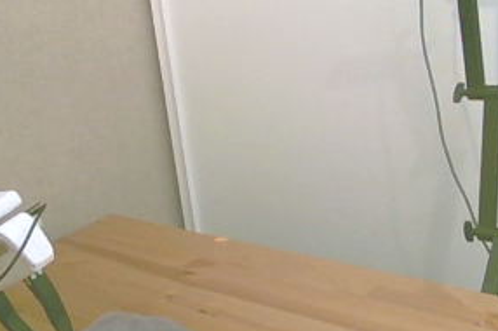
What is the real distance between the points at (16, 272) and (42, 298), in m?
0.047
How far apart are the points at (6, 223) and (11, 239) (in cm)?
2.2
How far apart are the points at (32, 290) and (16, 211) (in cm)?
10.2
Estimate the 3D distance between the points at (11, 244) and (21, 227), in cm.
2.4
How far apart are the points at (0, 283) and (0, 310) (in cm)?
6.4
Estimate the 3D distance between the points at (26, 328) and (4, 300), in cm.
5.0
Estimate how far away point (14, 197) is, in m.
0.876
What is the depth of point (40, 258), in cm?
85.1
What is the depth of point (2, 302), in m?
0.946
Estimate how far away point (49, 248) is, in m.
0.865
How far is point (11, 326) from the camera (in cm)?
94.6
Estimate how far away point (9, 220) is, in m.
0.857
